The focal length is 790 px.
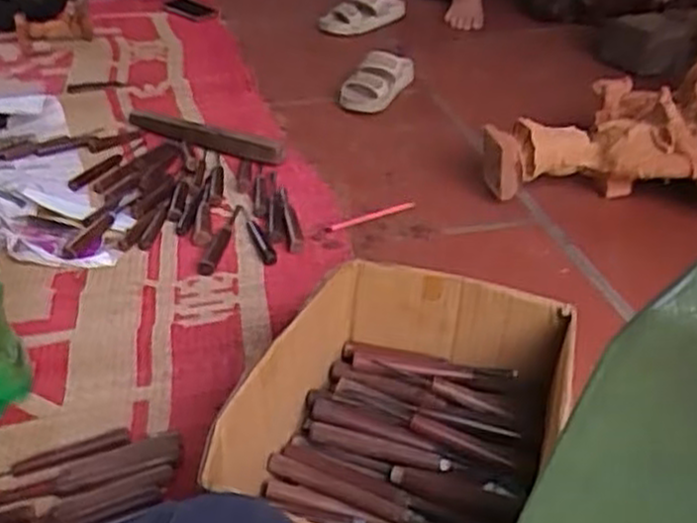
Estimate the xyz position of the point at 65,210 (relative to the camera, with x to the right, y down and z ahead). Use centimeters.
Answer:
(-41.5, -7.5, 112.9)

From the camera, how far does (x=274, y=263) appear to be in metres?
1.049

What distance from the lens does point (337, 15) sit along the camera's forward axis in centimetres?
173.2

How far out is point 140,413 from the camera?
83.1 centimetres

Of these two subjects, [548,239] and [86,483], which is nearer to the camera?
[86,483]

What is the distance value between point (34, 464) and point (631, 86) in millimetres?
1017

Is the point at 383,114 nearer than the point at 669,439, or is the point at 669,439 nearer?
the point at 669,439

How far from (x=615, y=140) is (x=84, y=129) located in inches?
34.37

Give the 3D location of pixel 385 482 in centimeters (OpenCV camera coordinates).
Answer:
(3.1, 19.5, 70.5)

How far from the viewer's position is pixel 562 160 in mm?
1151

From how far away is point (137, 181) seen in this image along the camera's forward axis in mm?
1196

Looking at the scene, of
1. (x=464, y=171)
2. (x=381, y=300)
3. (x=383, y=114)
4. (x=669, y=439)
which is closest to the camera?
(x=669, y=439)

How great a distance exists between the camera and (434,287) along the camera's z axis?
798mm

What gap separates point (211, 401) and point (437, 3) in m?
1.246

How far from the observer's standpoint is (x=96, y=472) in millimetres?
743

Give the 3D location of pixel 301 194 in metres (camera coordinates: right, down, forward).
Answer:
(-0.073, -0.101, 1.203)

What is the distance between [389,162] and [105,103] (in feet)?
1.781

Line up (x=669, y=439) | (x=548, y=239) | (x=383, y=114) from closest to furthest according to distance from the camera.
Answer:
1. (x=669, y=439)
2. (x=548, y=239)
3. (x=383, y=114)

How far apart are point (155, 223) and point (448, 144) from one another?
1.689ft

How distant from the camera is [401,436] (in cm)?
73.7

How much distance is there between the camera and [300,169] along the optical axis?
1.250 metres

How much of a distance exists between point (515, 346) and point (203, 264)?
435mm

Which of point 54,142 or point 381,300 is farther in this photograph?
point 54,142
